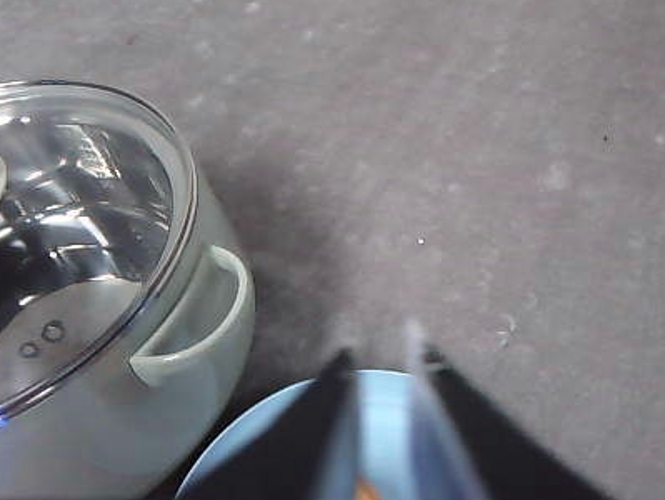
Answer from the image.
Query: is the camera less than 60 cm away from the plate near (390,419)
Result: yep
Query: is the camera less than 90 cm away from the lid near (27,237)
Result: yep
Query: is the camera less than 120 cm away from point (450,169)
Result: yep
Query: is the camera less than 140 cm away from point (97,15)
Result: yep
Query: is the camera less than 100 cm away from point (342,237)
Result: yep
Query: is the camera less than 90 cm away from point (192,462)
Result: yep
